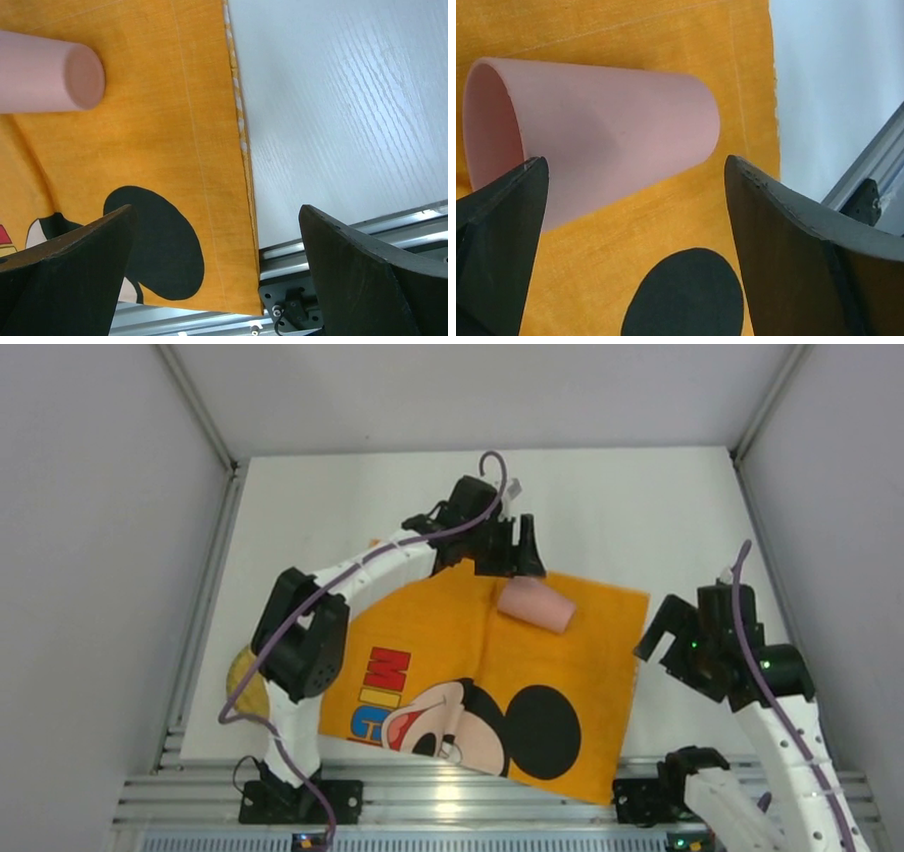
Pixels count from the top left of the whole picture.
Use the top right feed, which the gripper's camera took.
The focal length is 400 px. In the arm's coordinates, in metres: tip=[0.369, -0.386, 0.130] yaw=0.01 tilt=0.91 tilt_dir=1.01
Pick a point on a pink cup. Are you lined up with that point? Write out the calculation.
Pink cup: pixel (606, 131)
Where the gripper would land if lowered straight down: (593, 151)
Gap right in the image ≈ 0.008 m
Gap up in the image ≈ 0.008 m
Image right, in the arm's axes = (cos(yaw), sin(yaw)) = (cos(0.01), sin(0.01)) = (1.000, 0.010)
Image up, in the arm's axes = (-sin(yaw), cos(yaw)) = (-0.010, 1.000)
Move = gap right × image right + gap up × image up = 0.008 × (1.000, 0.010) + 0.008 × (-0.010, 1.000) = (0.008, 0.008) m
Goal = tip + move = (0.369, -0.386) + (0.008, 0.008) = (0.377, -0.378) m
Length of the move = √(0.008² + 0.008²) = 0.011 m
Lined up (within 0.02 m)? 0.011 < 0.02, so yes
